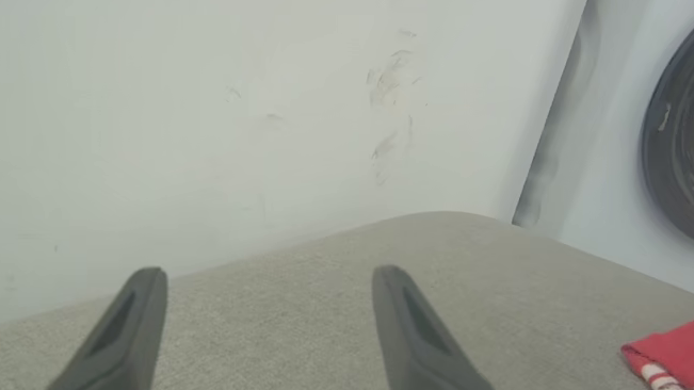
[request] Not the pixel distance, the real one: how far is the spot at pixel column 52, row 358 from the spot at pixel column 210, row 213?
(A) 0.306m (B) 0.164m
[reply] A
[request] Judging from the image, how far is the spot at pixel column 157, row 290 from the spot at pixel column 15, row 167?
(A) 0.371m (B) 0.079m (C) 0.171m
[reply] A
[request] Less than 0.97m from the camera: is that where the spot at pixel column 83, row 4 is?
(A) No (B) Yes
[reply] B
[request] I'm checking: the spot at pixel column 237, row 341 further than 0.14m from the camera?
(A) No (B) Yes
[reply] B
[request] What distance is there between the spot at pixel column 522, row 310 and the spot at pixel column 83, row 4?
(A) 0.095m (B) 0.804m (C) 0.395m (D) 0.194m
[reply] C
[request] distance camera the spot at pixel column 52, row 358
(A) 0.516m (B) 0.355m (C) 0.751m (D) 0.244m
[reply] D
